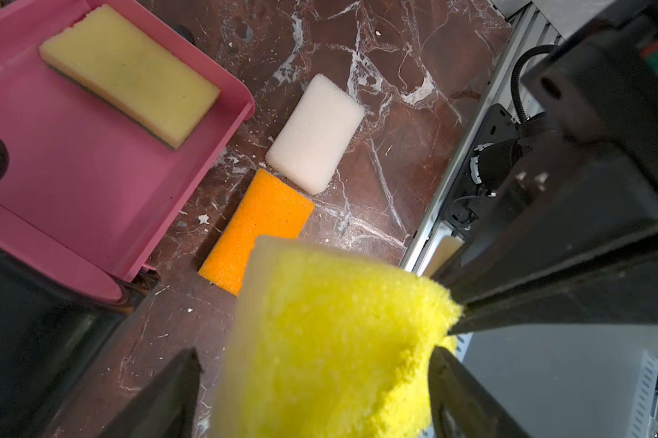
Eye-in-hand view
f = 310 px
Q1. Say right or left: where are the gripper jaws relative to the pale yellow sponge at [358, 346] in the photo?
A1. left

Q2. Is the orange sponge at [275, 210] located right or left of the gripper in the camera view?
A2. left

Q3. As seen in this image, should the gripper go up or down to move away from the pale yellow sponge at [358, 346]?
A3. down

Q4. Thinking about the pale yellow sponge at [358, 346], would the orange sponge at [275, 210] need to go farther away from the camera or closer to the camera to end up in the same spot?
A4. closer

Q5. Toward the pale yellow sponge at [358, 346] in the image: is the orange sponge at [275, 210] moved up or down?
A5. down

